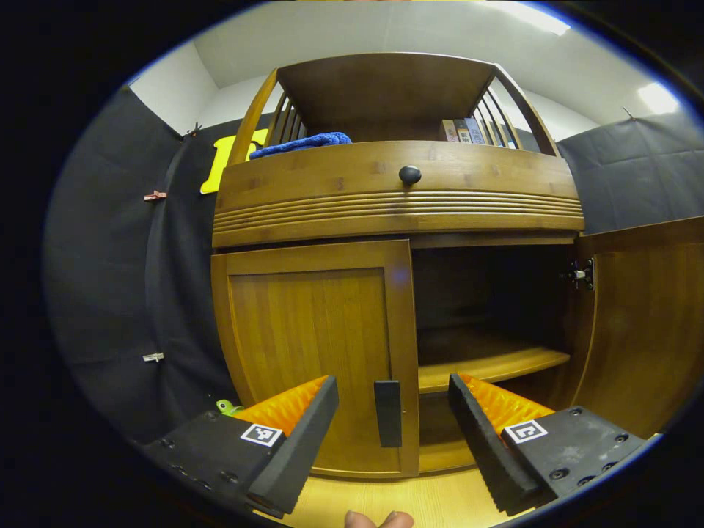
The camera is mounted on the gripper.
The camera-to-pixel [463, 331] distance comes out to 514 mm.
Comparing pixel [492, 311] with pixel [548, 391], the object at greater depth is pixel [492, 311].
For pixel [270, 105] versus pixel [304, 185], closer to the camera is pixel [304, 185].
